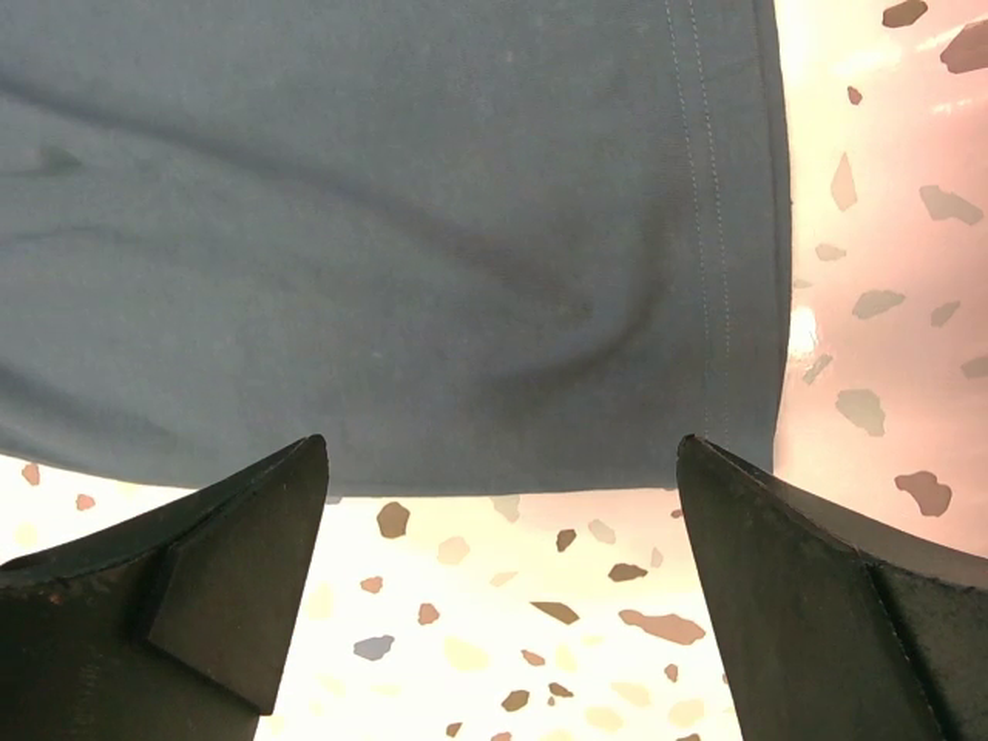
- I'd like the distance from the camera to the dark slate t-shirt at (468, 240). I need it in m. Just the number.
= 0.189
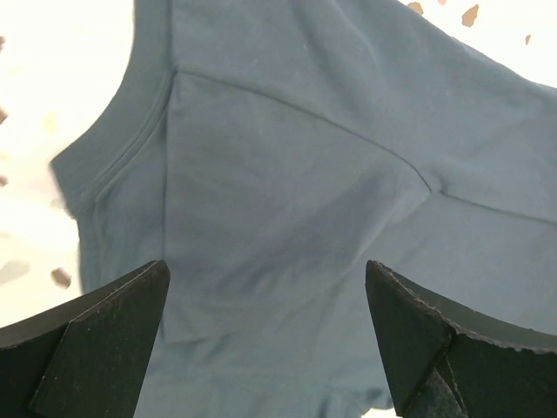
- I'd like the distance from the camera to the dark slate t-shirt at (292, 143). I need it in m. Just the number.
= 0.250
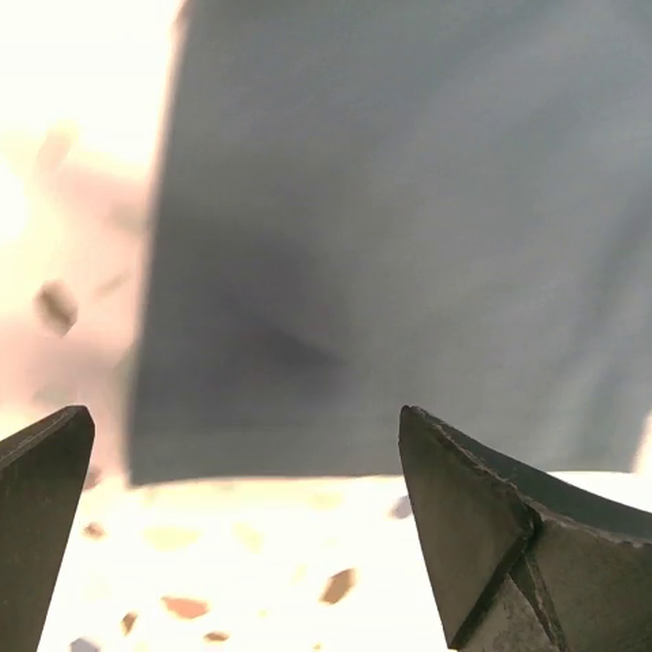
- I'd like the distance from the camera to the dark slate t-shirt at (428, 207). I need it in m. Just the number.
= 0.157
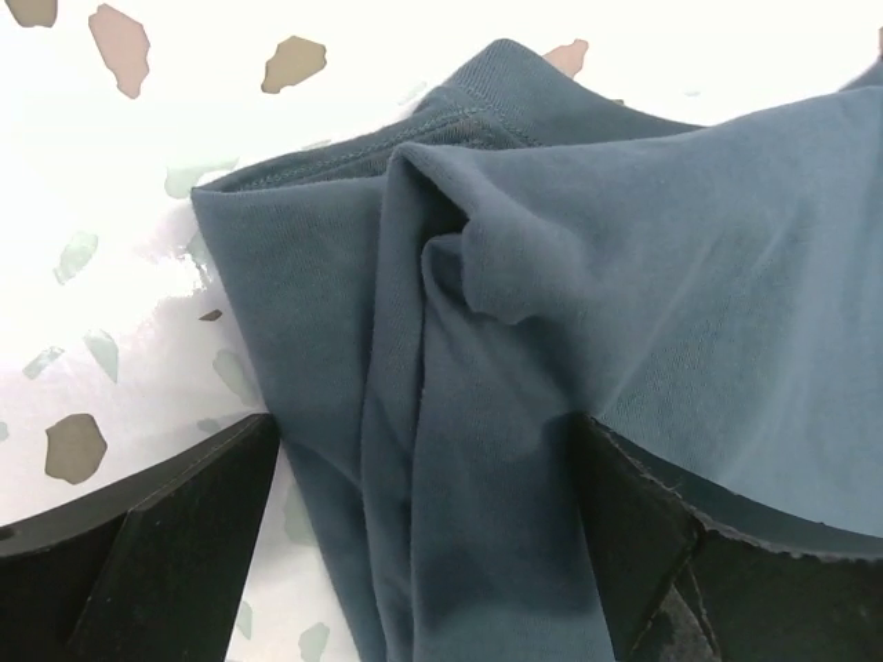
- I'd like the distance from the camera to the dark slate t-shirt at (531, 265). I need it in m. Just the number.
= 0.116
